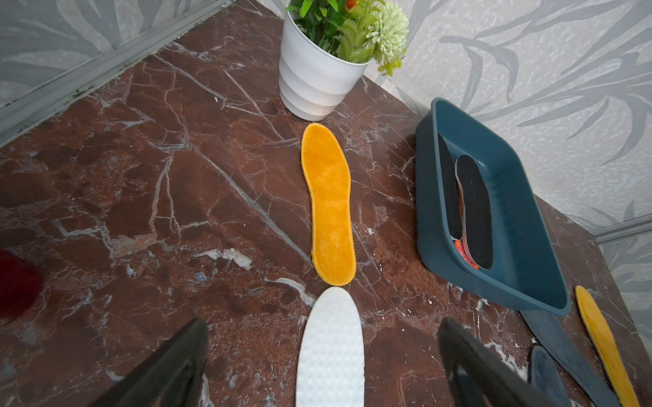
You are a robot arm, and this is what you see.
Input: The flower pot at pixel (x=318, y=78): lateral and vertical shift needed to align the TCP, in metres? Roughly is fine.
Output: left by 0.01 m, up by 0.09 m
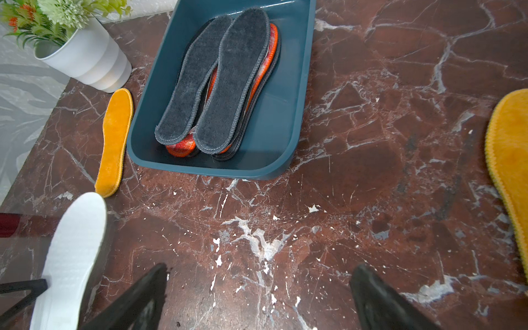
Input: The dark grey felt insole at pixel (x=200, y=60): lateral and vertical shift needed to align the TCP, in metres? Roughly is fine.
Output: left by 0.10 m, up by 0.10 m
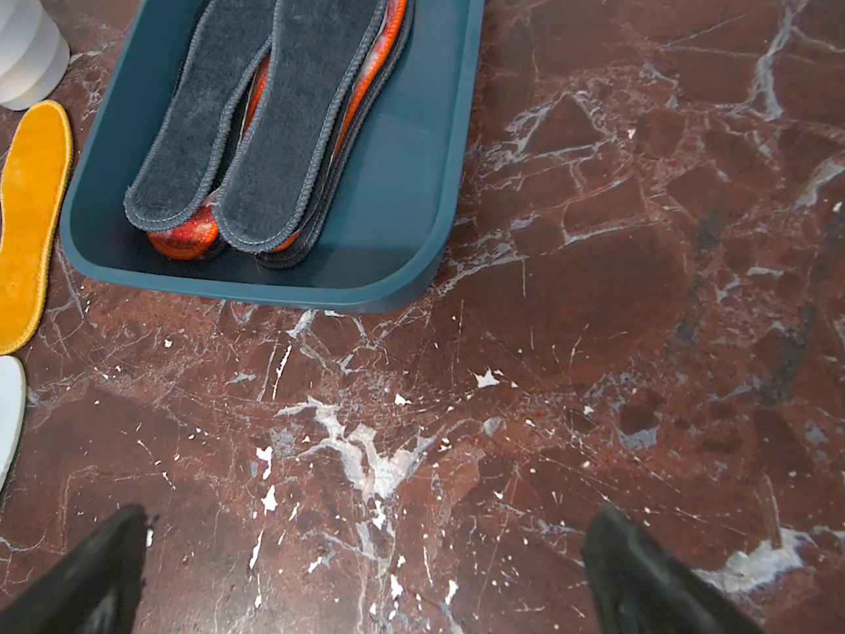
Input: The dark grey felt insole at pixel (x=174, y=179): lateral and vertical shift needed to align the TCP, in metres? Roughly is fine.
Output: left by 0.13 m, up by 0.01 m
